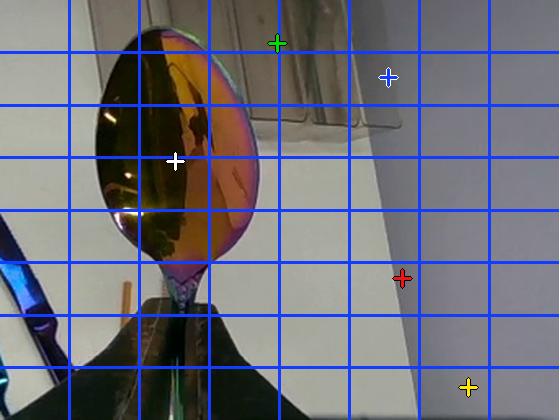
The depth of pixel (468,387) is 0.723 m.
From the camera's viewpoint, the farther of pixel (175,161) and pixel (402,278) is pixel (402,278).
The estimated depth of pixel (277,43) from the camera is 0.605 m.
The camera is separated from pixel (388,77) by 0.751 m.
